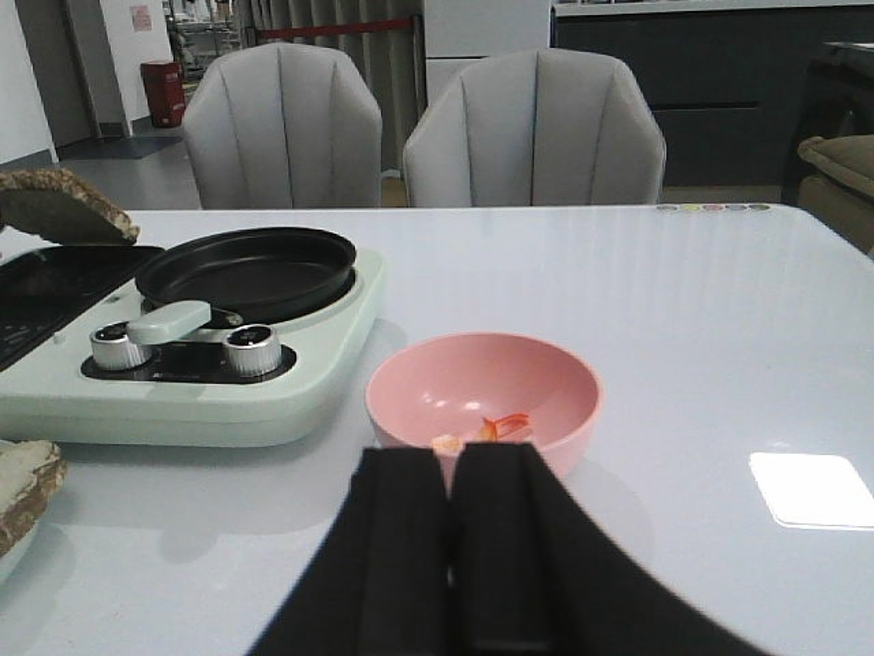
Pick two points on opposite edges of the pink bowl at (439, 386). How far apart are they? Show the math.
Physical size ≈ 12.8 cm
Opposite edges: (372, 376), (596, 415)
Apparent size = √((596 − 372)² + (415 − 376)²) = 227 px
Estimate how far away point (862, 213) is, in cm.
133.9
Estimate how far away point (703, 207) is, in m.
0.846
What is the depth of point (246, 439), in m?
0.391
